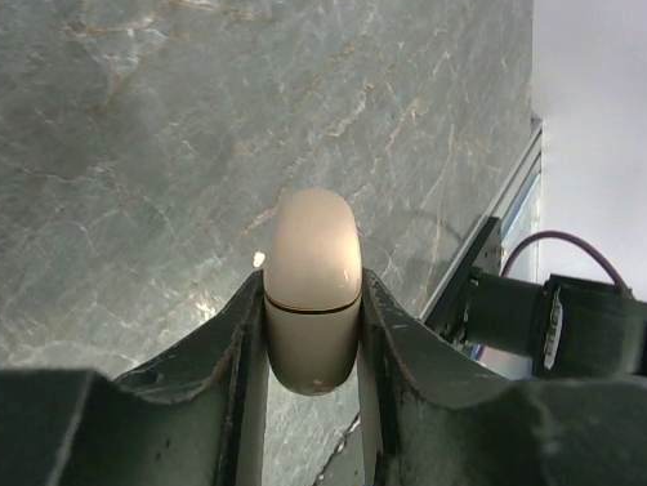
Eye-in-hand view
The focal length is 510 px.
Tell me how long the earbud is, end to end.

approx. 0.051 metres

